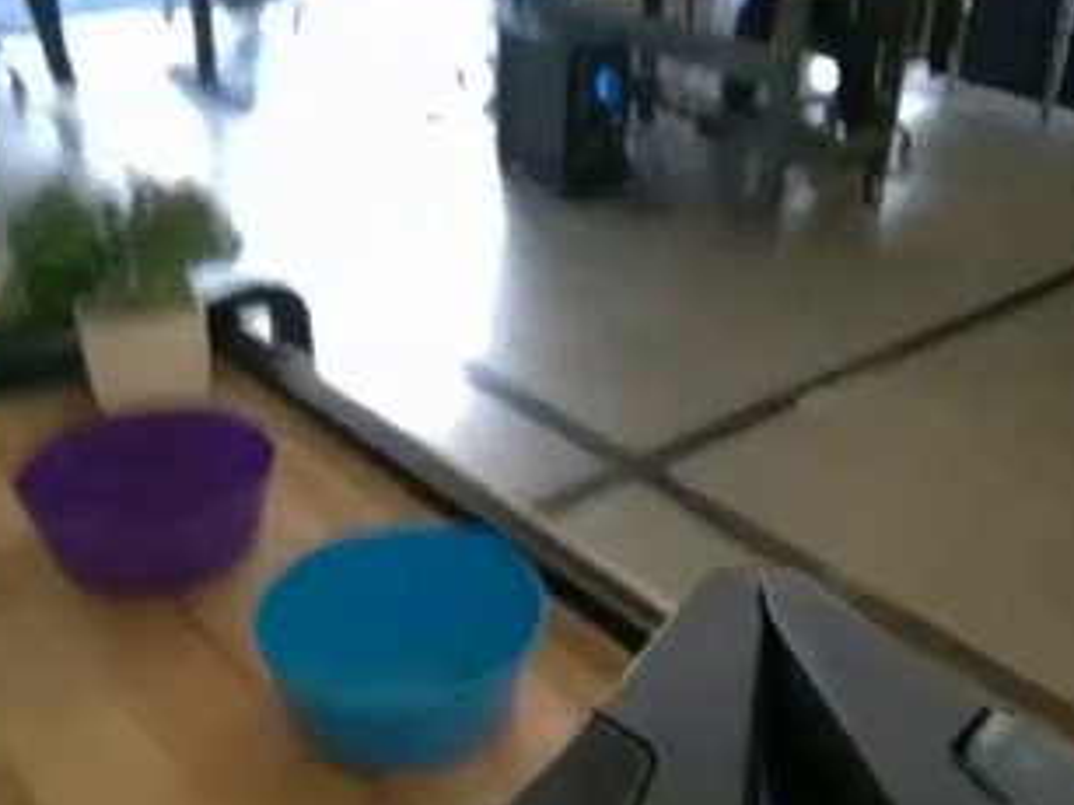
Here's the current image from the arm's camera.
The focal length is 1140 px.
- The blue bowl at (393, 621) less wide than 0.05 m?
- No.
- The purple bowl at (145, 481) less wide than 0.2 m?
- Yes.
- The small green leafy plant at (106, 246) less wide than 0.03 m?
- No.
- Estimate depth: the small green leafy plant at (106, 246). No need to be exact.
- 0.59 m.
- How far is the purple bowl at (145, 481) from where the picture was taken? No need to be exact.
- 0.59 m.
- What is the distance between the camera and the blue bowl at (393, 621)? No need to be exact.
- 0.51 m.
